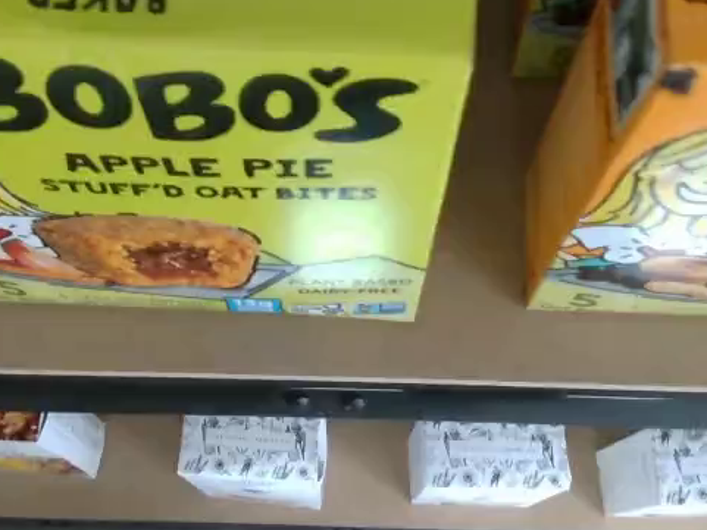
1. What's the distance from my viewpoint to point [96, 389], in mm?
331 mm
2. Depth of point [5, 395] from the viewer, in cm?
34.4 cm
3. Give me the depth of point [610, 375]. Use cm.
31.0 cm
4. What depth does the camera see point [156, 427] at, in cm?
96.2 cm
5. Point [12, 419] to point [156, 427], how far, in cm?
21.8 cm
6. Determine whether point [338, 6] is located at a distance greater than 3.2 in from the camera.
yes
